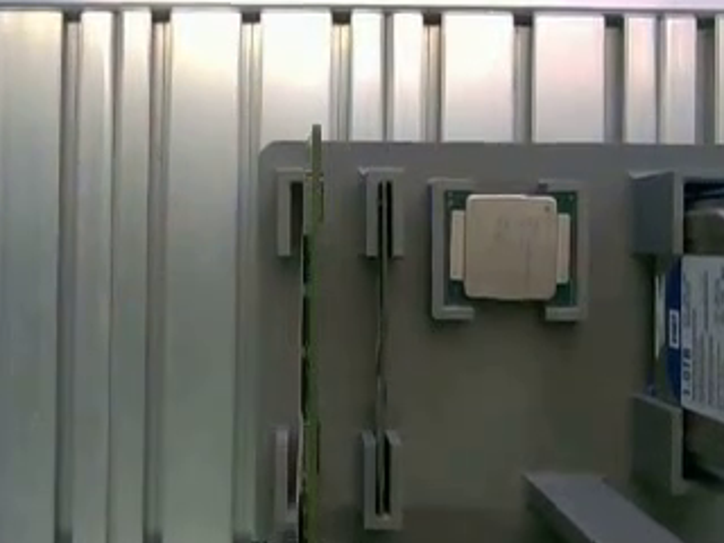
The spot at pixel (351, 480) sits 38.3 centimetres from the camera.
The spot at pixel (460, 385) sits 38.8 centimetres from the camera.
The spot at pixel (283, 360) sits 38.3 centimetres from the camera.
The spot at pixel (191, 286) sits 38.5 centimetres from the camera.
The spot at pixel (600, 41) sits 40.0 centimetres from the camera.
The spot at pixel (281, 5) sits 38.7 centimetres from the camera.
